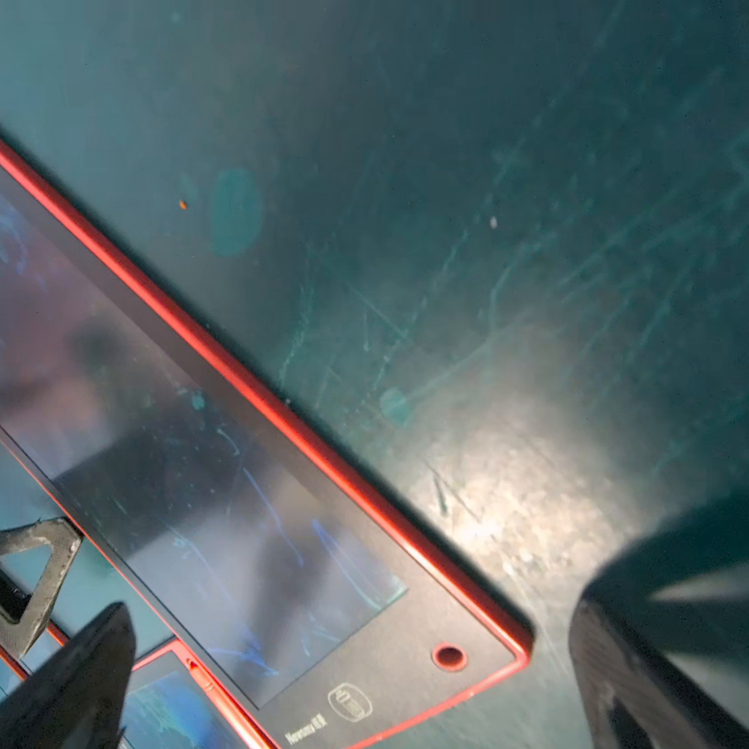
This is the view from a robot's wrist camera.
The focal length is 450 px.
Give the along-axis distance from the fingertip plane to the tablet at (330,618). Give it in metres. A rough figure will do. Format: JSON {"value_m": 0.03}
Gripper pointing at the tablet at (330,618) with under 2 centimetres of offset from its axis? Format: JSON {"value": false}
